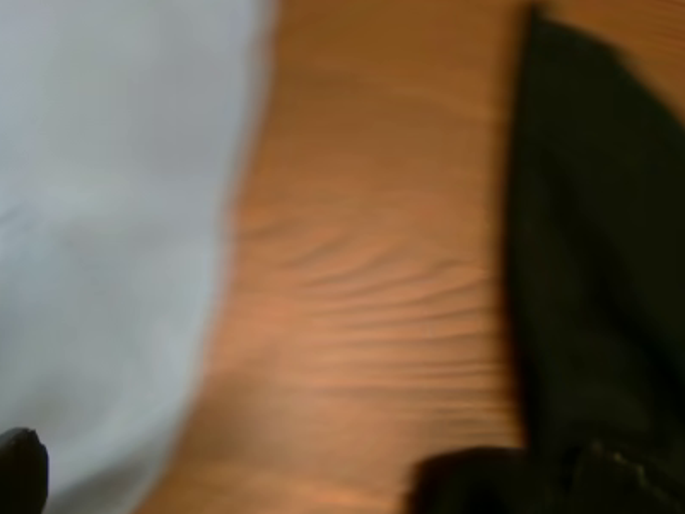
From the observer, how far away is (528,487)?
0.932ft

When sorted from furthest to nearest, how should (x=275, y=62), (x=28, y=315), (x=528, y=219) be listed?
(x=528, y=219) → (x=275, y=62) → (x=28, y=315)

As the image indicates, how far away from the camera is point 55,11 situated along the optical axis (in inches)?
9.75

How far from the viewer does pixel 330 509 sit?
25.9cm

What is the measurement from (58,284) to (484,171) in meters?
0.228

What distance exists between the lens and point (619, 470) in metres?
0.084

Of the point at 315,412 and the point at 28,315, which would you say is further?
the point at 315,412

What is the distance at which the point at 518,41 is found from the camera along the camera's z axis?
346 mm

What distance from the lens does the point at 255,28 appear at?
0.910 feet

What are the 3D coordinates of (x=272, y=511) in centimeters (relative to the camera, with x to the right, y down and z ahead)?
(-3.2, 11.7, 25.1)

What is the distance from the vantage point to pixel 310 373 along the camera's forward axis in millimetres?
268

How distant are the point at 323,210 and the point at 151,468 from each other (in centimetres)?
14.5

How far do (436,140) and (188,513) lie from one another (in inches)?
8.95

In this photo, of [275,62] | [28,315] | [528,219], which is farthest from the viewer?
[528,219]

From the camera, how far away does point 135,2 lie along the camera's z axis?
0.260m

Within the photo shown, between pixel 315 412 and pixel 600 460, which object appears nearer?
pixel 600 460

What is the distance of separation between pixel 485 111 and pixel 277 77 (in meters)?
0.124

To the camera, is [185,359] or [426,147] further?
[426,147]

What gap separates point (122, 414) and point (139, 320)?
3.9cm

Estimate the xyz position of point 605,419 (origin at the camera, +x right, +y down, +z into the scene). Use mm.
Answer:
(144, 89, 308)

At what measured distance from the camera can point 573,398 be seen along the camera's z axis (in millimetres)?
307

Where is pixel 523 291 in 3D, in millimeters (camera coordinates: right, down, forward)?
(100, 19, 313)

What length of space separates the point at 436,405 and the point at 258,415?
92mm
